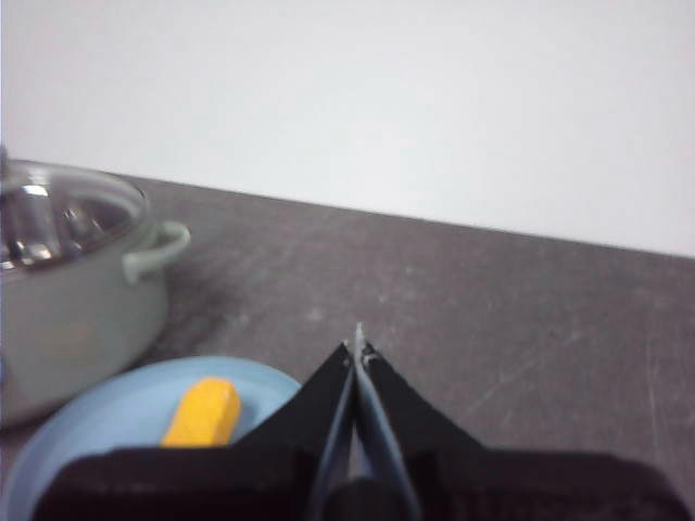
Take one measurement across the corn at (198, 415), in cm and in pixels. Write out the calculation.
Physical size: about 4.2 cm
Endpoints: (178, 405), (232, 432)
Apparent size = sqrt((232 - 178)^2 + (432 - 405)^2) = 60 px
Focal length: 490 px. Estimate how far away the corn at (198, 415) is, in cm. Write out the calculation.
Depth = focal length * physical size / apparent size = 490 * 4.2 / 60 = 34.3 cm
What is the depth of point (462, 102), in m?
0.720
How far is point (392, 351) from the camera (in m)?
0.485
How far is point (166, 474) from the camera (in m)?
0.053
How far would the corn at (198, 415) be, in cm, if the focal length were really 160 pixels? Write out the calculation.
Depth = focal length * physical size / apparent size = 160 * 4.2 / 60 = 11.2 cm
